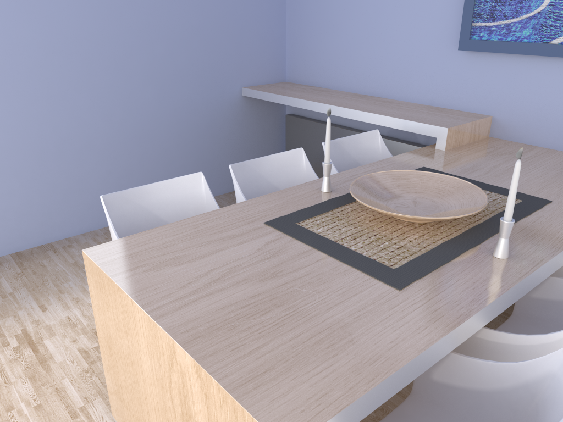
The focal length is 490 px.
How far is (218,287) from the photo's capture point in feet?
4.43

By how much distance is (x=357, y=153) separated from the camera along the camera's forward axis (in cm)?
272

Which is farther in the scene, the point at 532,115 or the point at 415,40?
the point at 415,40

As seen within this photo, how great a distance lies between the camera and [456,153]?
8.38 feet

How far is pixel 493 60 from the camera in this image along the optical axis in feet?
8.97

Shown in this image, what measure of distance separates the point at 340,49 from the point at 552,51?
1.51 meters

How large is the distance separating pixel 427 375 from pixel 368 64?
2.53 meters

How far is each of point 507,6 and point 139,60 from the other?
223 cm

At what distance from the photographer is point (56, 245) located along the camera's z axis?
317cm

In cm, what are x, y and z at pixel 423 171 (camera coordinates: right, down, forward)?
(59, -16, 201)

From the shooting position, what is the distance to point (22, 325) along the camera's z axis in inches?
93.9

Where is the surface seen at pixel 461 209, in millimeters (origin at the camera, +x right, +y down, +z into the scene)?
(642, -5, 1739)

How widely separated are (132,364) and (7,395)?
88 centimetres

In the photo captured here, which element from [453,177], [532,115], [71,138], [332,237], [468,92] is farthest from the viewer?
[71,138]

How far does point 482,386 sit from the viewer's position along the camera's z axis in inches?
48.6

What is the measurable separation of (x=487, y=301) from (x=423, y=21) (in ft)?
7.37

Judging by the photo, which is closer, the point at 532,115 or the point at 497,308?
the point at 497,308

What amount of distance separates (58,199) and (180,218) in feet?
4.93

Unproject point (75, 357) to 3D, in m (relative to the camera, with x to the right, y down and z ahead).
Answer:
(-0.92, 0.65, 2.16)

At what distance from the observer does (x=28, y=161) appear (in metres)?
2.97

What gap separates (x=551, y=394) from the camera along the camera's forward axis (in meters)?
1.05

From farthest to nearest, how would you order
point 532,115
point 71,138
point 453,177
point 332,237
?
point 71,138, point 532,115, point 453,177, point 332,237

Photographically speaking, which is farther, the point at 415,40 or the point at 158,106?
the point at 158,106
